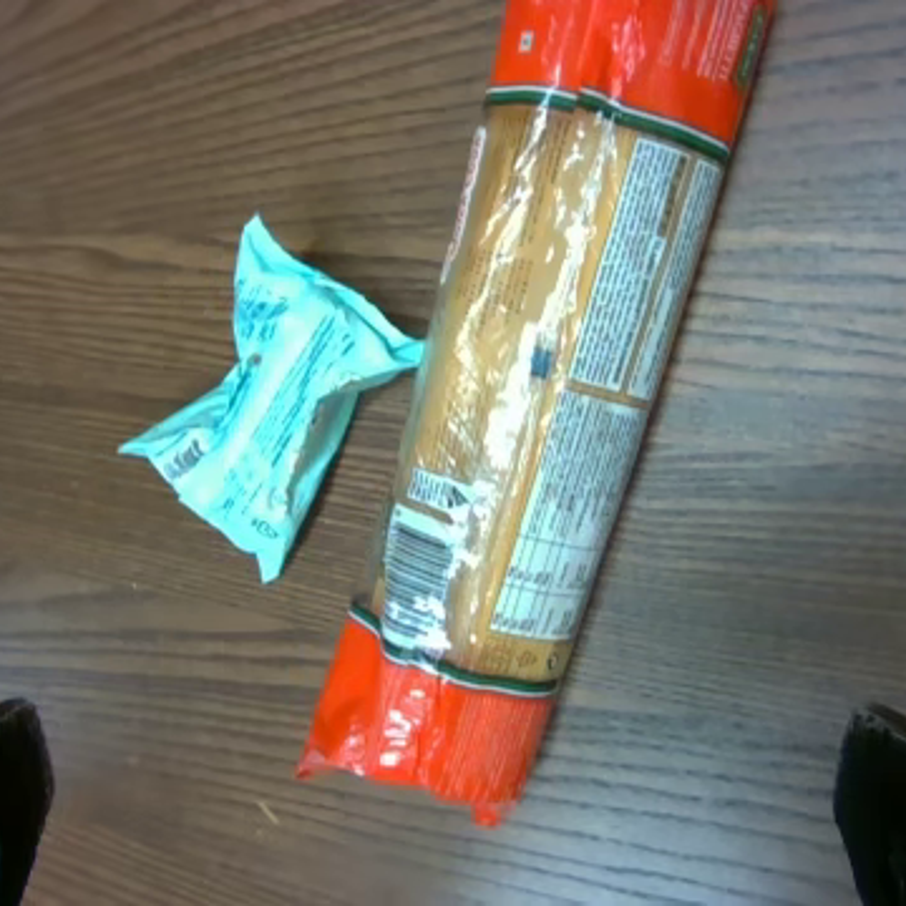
Give the depth of the white barcode label relative to the camera. Report lengths in cm.
Answer:
About 26.4 cm
What is the length of the white barcode label at its widest or tallest, whichever is longer (cm)?
Answer:
About 4.5 cm
